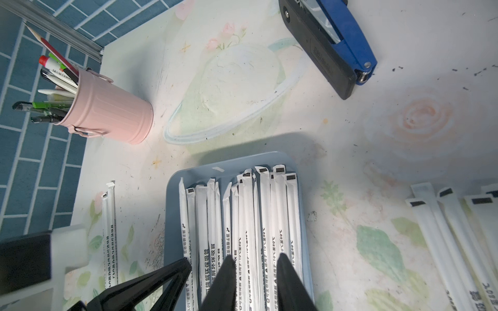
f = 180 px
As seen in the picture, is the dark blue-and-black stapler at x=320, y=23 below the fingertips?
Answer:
no
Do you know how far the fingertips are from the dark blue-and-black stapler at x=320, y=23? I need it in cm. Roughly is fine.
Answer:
25 centimeters
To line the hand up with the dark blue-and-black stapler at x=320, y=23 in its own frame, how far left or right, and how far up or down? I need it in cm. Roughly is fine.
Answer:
8 centimeters to the right, 13 centimeters up
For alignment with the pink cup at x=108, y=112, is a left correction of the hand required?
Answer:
yes
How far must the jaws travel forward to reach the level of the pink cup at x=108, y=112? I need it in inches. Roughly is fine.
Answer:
9 inches
